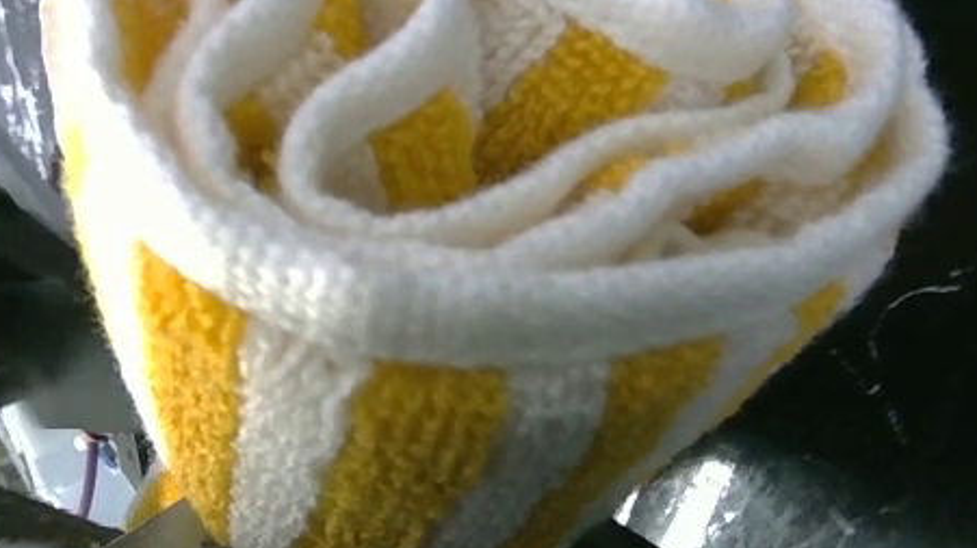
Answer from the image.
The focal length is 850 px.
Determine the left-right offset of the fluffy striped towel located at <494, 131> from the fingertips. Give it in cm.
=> Right 1.0cm.
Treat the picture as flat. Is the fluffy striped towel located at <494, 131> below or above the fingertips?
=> Above.
